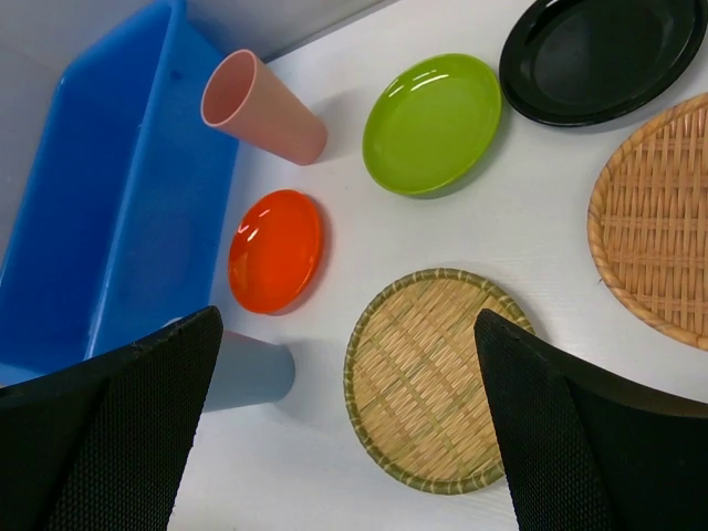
What's the distance to the point at [146, 66] from the camera position (centimeters)? Number only.
67.9
how far is the point at [146, 66] from the point at [196, 34] in real life
(Unit: centimeters) Number only.
17.8
distance camera the point at [196, 34]
(Unit: centimeters) Number only.
55.5
the point at [415, 174] or the point at [489, 360] nearer to camera
point at [489, 360]
